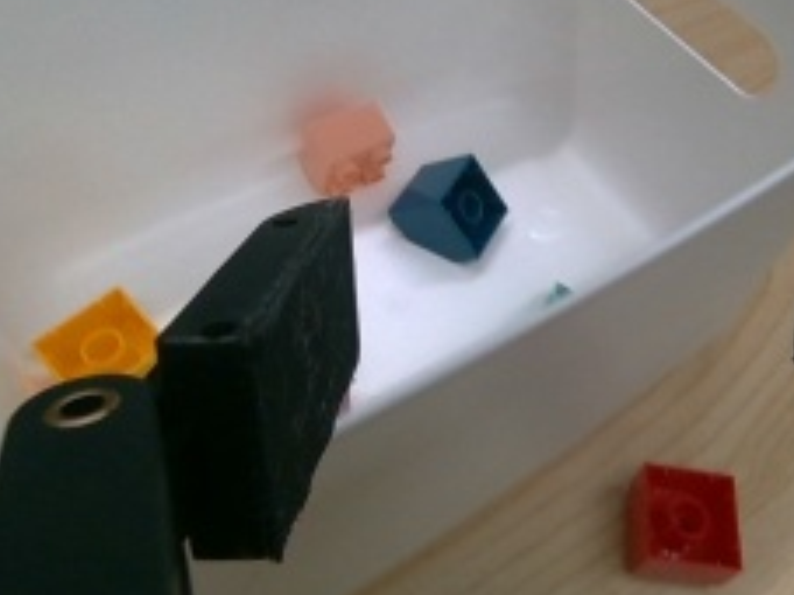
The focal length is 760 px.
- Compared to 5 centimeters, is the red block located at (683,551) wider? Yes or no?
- no
